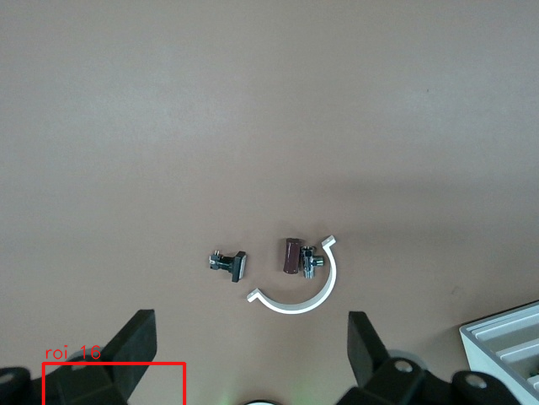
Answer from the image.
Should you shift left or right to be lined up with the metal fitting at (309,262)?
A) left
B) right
B)
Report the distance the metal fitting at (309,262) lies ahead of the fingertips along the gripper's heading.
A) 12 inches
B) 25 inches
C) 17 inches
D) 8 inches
C)
